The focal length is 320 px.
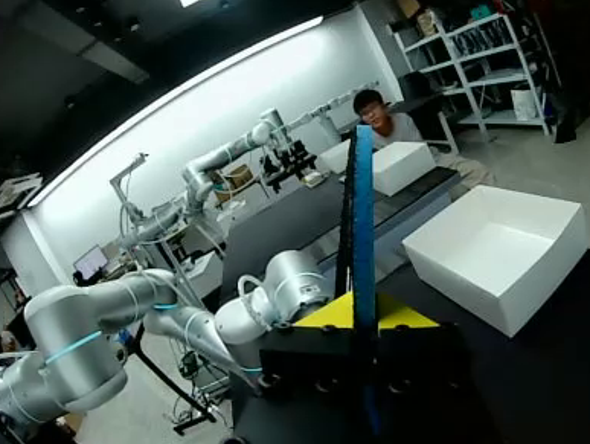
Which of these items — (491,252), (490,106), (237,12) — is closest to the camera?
(491,252)

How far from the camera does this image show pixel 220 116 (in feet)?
14.71

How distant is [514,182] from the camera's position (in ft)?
7.51

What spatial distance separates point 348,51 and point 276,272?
4.80 meters

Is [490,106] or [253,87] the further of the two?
[253,87]

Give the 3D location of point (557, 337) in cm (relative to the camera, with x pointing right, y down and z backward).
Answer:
(47.9, 25.2, -43.6)

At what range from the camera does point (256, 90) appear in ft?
14.60

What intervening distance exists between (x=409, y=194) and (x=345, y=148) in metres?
1.23

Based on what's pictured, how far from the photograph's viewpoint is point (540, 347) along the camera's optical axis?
45.1cm

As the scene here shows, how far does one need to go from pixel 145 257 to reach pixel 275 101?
3.31 m

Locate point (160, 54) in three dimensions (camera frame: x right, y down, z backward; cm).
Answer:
(-216.7, -236.9, -407.4)

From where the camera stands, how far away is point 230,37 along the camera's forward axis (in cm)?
413.9

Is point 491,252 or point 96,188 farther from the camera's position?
point 96,188

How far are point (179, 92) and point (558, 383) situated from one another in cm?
496.9

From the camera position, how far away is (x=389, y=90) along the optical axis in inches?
180.25

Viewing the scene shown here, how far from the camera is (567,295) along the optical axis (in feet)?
1.59

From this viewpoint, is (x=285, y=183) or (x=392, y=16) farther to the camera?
(x=392, y=16)

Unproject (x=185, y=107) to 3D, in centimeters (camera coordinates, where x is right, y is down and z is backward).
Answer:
(-171.3, -161.7, -440.4)

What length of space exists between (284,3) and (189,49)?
159.0 cm

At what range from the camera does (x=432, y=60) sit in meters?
4.18

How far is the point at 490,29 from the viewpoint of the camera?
2.48 meters

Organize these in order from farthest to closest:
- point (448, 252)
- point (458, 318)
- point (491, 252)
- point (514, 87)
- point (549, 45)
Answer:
point (514, 87), point (549, 45), point (448, 252), point (491, 252), point (458, 318)

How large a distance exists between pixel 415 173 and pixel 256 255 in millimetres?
968
